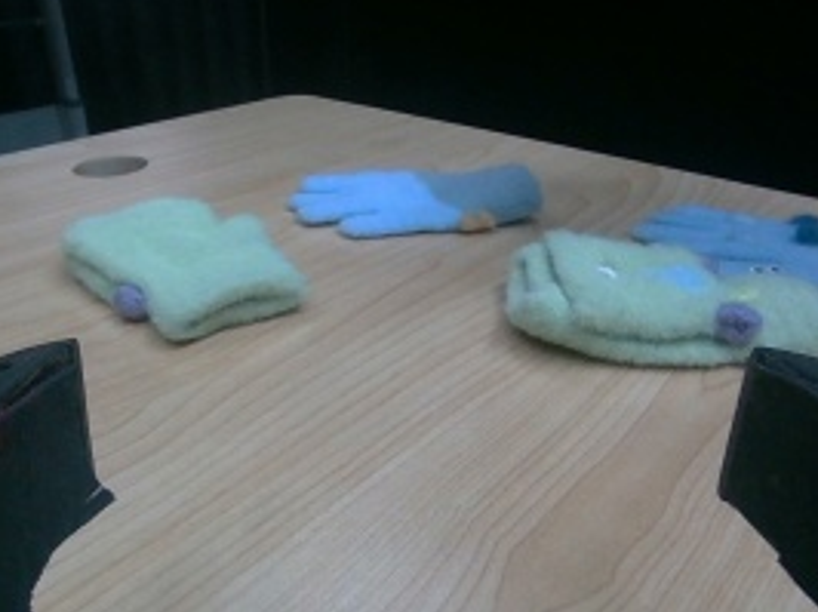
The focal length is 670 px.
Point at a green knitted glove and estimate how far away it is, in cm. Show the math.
Position in the image: (189, 272)
Edges: (94, 292), (268, 241)
Size in the image = √((268 − 94)² + (292 − 241)²) = 181 px
Real size ≈ 7.6 cm
Depth = focal length × real size / size in the image = 670 × 7.6 / 181 = 28.1 cm
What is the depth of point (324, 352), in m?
0.248
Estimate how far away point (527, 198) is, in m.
0.342
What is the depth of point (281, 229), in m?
0.353
